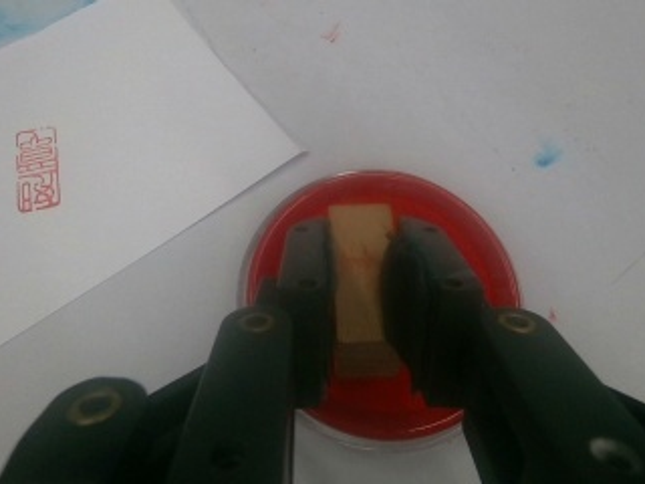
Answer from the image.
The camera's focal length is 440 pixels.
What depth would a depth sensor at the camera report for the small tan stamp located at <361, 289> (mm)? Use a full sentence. From where the picture was taken, the small tan stamp located at <361, 289> is about 96 mm away.
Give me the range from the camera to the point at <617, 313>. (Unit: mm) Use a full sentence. The point at <617, 313> sits 139 mm from the camera.
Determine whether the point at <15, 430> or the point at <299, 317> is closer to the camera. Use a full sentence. For the point at <15, 430> versus the point at <299, 317>, closer to the camera is the point at <299, 317>.
